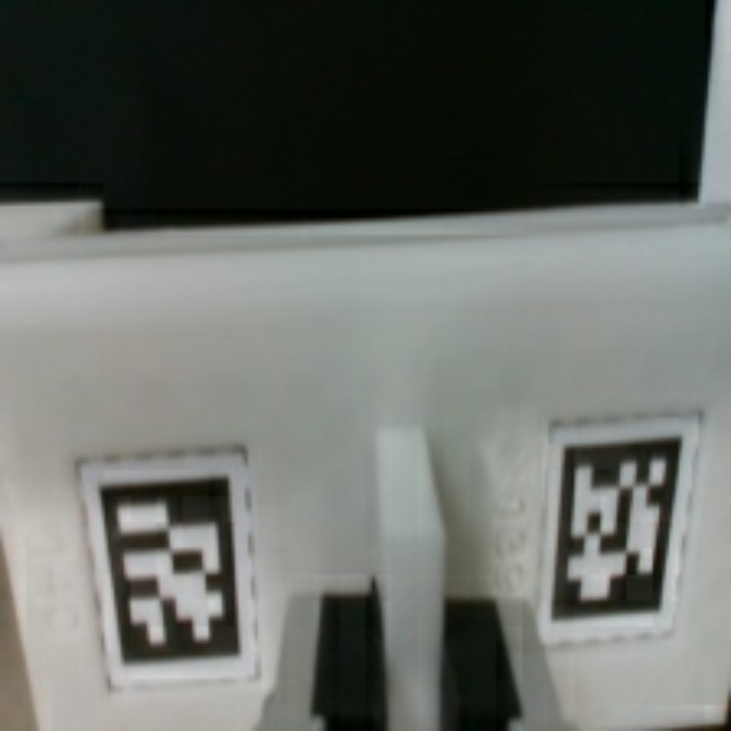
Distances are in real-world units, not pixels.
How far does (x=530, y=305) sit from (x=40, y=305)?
94mm

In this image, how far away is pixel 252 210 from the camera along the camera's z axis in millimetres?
141

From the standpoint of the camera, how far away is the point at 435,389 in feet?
0.34

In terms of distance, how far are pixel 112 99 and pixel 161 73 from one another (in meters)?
0.01

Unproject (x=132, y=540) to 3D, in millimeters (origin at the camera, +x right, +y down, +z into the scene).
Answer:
(-51, 22, 110)

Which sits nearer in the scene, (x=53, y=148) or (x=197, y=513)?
(x=197, y=513)

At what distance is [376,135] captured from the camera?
0.14m

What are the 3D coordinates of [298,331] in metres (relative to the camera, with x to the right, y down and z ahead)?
(-0.014, -0.003, 0.101)

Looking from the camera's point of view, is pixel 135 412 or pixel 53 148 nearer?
pixel 135 412

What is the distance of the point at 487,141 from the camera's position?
0.479 feet

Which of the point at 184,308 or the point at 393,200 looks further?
the point at 393,200

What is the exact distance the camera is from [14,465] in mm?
104

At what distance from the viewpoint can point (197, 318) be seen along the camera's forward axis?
3.94 inches

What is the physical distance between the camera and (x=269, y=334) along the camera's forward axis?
0.333 feet

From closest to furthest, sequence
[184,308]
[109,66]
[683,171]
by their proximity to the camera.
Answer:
1. [184,308]
2. [109,66]
3. [683,171]

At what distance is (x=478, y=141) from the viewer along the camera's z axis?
146 millimetres

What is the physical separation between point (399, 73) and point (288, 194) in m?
0.04

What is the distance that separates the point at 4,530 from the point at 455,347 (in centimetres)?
9.5

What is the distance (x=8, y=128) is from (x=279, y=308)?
8.1 centimetres

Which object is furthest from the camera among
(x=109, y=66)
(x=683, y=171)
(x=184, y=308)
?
(x=683, y=171)

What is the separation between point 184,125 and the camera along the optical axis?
0.439 feet

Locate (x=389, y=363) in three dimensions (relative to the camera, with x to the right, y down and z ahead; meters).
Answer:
(0.004, 0.000, 0.103)
